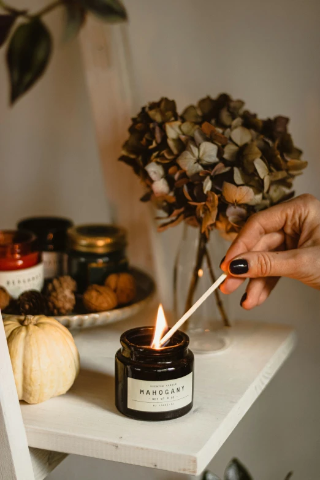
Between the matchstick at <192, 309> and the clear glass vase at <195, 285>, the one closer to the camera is the matchstick.
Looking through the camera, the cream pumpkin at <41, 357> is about 80.3 cm away.
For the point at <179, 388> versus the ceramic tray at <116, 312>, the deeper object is the ceramic tray at <116, 312>.
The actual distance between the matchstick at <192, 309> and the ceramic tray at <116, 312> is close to 14.5 cm.
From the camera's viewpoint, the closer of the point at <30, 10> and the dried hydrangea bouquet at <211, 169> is the dried hydrangea bouquet at <211, 169>.
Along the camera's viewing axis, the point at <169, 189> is 92.7 cm out.
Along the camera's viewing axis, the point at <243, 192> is 88.6 cm out.
